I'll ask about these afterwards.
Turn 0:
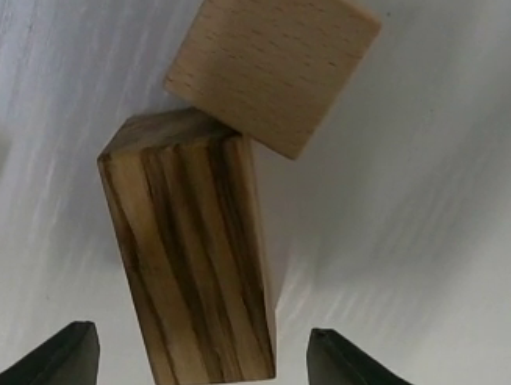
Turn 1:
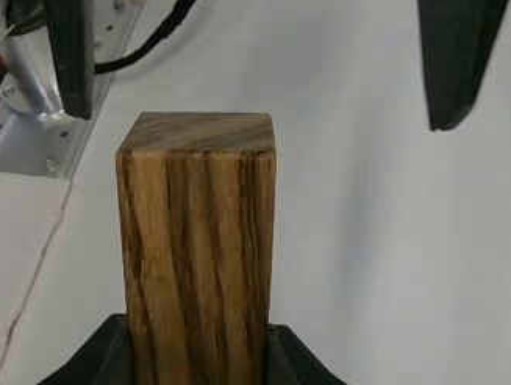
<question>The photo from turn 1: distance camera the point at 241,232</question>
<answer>about 4.6 in</answer>
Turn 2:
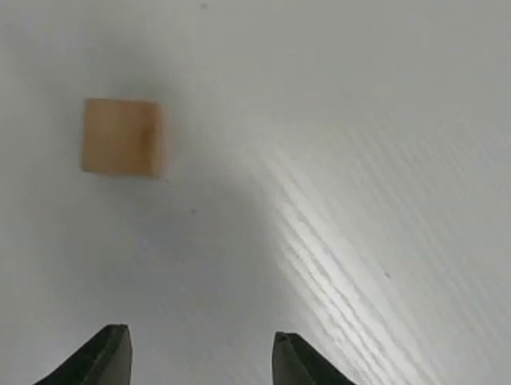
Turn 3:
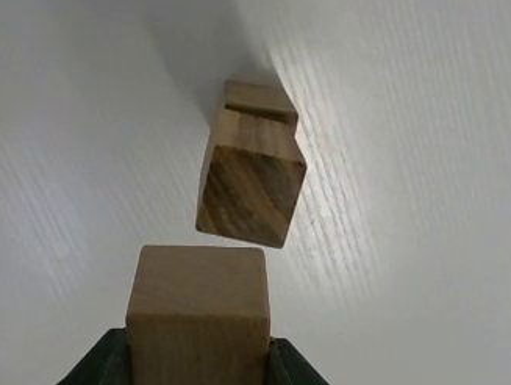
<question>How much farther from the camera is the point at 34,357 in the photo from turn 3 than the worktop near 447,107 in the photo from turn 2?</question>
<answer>2.4 in</answer>
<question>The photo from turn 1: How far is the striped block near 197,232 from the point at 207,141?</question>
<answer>about 0.7 in</answer>
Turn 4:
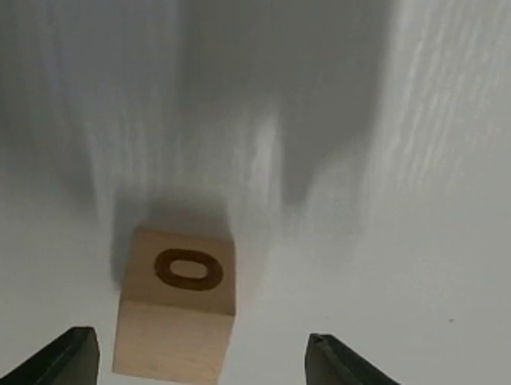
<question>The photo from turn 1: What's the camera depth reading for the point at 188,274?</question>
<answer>about 4.7 in</answer>
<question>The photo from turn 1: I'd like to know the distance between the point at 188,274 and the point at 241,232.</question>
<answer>about 0.5 in</answer>
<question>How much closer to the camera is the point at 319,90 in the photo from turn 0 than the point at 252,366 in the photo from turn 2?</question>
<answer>6.2 in</answer>
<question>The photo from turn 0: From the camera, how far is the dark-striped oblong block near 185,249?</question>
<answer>about 5.0 in</answer>
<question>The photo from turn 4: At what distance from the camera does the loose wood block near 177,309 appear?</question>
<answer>about 5.9 in</answer>
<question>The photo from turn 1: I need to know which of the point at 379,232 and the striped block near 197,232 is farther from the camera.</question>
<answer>the point at 379,232</answer>
